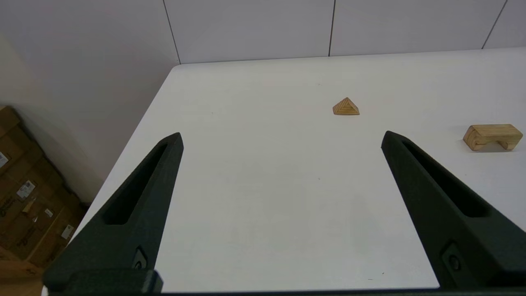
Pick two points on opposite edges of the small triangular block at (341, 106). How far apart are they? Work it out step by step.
Real size ≈ 4.0 cm
Endpoints: (334, 106), (356, 106)
Size in pixels = 356 - 334 = 22 px
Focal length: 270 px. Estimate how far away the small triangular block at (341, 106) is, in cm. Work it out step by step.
Distance from the camera = focal length * real size / size in pixels = 270 * 4.0 / 22 = 49.1 cm
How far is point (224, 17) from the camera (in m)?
0.632
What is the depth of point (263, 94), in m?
0.567
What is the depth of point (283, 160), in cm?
41.3
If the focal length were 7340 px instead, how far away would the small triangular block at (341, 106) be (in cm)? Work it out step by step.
Distance from the camera = focal length * real size / size in pixels = 7340 * 4.0 / 22 = 1334.5 cm
